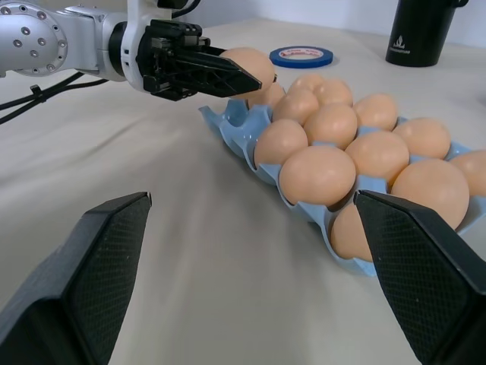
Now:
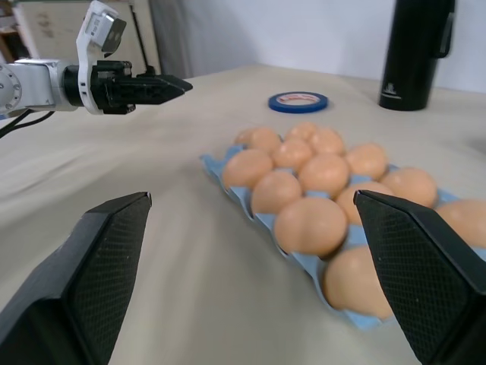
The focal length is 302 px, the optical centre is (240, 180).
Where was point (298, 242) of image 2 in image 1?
[304, 193]
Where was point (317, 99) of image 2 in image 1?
[322, 54]
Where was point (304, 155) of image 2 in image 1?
[310, 106]
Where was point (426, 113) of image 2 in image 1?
[435, 69]
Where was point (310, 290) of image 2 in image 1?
[315, 241]
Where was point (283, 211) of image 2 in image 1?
[288, 160]
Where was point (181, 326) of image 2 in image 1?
[183, 276]
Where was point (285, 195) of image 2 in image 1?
[291, 145]
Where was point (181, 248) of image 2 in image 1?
[181, 200]
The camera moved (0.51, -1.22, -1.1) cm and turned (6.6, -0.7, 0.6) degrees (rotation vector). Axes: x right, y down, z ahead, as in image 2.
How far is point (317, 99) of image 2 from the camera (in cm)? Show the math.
Same point in image 1: (322, 54)
Lens distortion: small
With the camera's turn undone = (322, 54) rotated by (-6.6, 0.7, -0.6) degrees = (322, 92)
Disparity in y = 92 - 99 = -7 px, too small to triangulate
Estimated depth ≈ 59.2 cm
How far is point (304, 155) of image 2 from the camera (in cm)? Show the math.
Same point in image 1: (310, 106)
Lens distortion: small
With the camera's turn undone = (310, 106) rotated by (-6.6, 0.7, -0.6) degrees = (312, 141)
Disparity in y = 141 - 155 = -14 px
Pixels from centre = 141 - 180 = -39 px
Depth = (focal length * move down - pixels from centre * move ahead) / disparity = (302 * (-1.22) - (-39) * (-1.1)) / (-14) = (-368.44 - 42.9) / (-14) = -411.34 / (-14) = 29.4 cm
